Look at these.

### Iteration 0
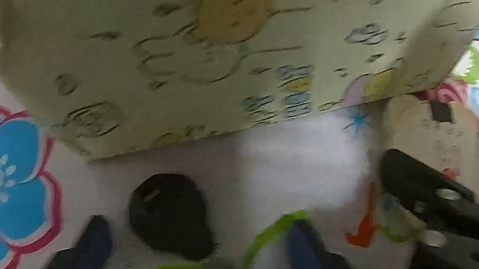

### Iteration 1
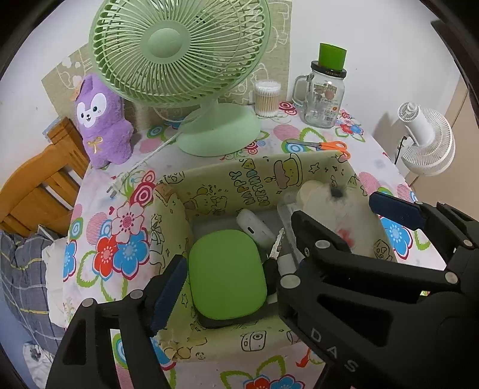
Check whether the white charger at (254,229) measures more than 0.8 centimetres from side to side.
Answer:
yes
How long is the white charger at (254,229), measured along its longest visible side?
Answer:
around 5.0 centimetres
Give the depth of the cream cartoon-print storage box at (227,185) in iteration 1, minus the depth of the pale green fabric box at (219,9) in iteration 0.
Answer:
11.7 centimetres
